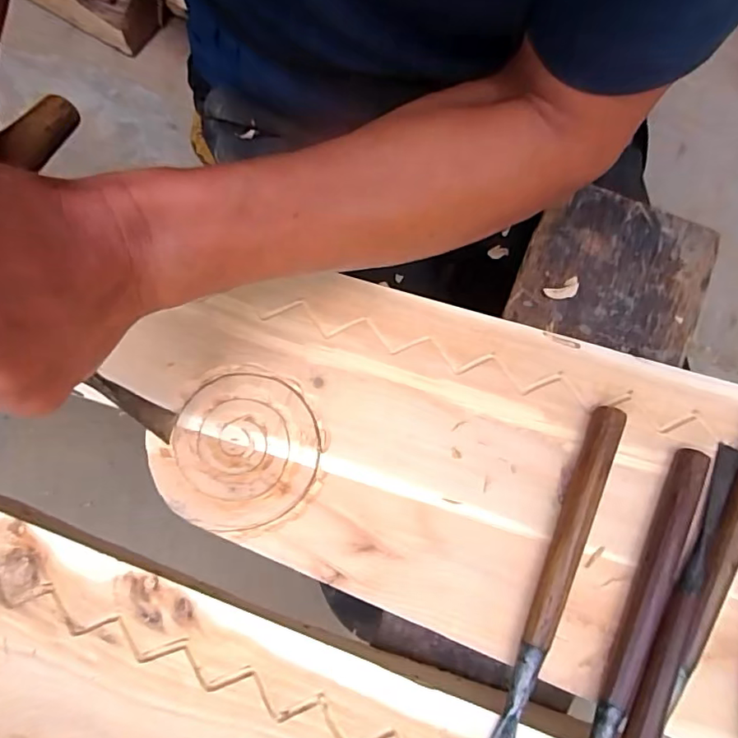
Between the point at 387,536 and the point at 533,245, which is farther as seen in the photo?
the point at 533,245

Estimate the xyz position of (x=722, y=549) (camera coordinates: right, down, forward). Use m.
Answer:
(0.209, 0.107, 0.297)

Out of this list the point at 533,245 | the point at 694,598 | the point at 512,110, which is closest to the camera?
the point at 512,110

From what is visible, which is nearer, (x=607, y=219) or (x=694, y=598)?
(x=694, y=598)

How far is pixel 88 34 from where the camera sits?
1.11m

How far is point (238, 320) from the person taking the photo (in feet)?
1.11

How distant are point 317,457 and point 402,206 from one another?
158 millimetres

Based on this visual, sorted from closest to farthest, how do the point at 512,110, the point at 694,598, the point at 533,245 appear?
the point at 512,110, the point at 694,598, the point at 533,245

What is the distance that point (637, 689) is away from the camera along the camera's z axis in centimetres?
27.4

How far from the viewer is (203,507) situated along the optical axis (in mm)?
310

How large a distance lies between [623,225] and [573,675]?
13.63 inches

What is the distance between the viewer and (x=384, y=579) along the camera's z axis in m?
0.30

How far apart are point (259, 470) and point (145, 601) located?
3.89 inches

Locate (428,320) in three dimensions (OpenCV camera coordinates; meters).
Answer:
(0.039, -0.031, 0.338)

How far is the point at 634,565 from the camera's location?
30.2 cm

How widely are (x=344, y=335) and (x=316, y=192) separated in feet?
0.37

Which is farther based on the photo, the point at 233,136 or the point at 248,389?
the point at 233,136

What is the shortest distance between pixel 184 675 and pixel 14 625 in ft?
0.34

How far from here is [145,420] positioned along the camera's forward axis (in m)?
0.30

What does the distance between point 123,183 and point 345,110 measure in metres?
0.20

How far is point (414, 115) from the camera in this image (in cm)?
25.6

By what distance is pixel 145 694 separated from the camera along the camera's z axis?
281 millimetres

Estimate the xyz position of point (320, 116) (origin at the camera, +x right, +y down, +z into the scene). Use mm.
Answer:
(-36, -185, 384)
